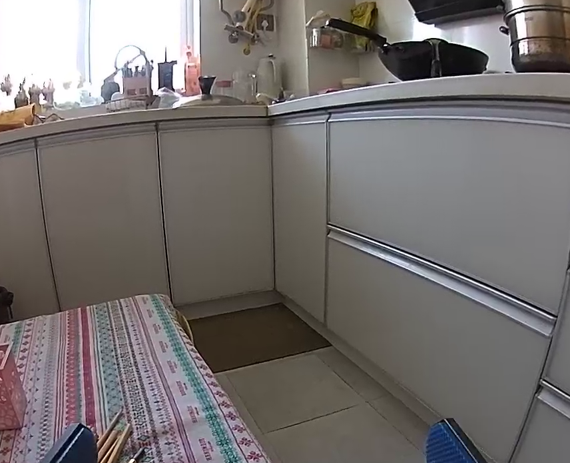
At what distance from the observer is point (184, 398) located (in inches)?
20.16

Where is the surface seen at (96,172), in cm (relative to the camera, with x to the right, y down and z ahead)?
(-59.5, -20.9, 122.3)

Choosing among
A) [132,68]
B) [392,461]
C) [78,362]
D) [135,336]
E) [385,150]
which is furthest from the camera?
[132,68]

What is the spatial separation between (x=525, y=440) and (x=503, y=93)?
58.8cm

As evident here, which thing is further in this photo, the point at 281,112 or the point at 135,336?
the point at 281,112

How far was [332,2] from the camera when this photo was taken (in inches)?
67.15

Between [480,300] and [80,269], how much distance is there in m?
1.179

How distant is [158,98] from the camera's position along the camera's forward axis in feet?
5.357

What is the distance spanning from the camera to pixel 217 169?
54.96 inches

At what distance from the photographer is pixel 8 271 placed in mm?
1135

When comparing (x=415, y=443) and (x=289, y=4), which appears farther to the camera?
(x=289, y=4)

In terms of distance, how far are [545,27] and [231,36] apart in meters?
1.510

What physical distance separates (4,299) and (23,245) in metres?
0.221

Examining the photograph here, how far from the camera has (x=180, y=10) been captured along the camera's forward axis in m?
1.824

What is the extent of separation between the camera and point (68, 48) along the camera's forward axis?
164.9 centimetres

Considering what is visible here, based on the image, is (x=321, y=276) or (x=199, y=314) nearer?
(x=321, y=276)

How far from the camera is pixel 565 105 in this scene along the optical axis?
484 millimetres

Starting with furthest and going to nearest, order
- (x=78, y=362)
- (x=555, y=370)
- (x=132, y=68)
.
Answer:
1. (x=132, y=68)
2. (x=78, y=362)
3. (x=555, y=370)

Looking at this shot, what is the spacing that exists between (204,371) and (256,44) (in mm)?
1726

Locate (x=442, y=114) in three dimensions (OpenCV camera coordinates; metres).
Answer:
(0.298, -0.233, 0.728)

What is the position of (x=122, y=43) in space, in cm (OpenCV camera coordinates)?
(-75.8, -95.2, 175.1)

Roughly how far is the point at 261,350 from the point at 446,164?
0.833 meters

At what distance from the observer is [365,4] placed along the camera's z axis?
166.1 centimetres
